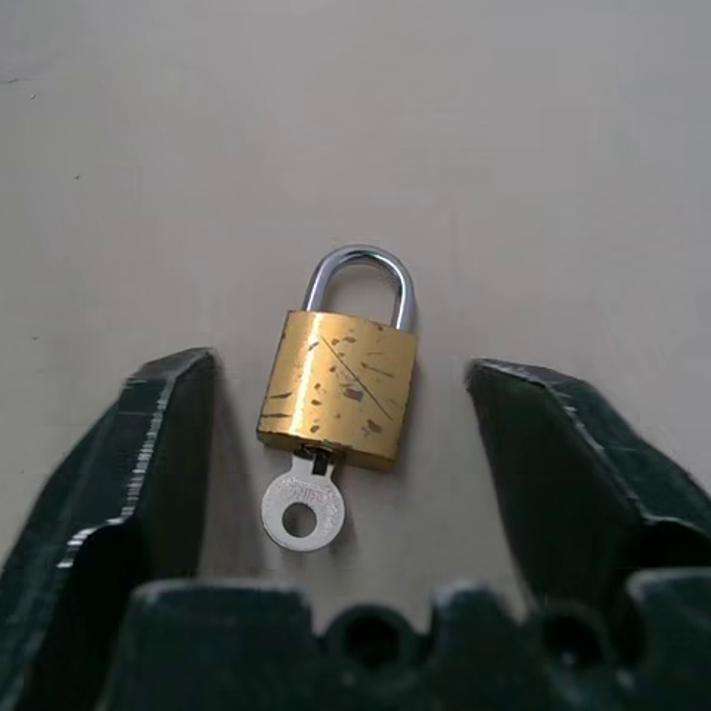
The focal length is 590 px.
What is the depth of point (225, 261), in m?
0.118
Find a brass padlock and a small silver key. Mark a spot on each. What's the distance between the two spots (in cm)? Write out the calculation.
Brass padlock: pixel (342, 371), depth ≈ 9.7 cm
Small silver key: pixel (296, 488), depth ≈ 9.5 cm
Difference across the image ≈ 2.0 cm
Depth difference = 9.7 - 9.5 = 0.2 cm
Total distance = √(difference across the image² + depth difference²) = √(2.0² + 0.2²) = 2.0 cm
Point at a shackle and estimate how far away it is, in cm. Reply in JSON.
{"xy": [356, 252], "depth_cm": 11.4}
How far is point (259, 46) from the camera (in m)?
0.141
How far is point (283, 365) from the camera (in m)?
0.101
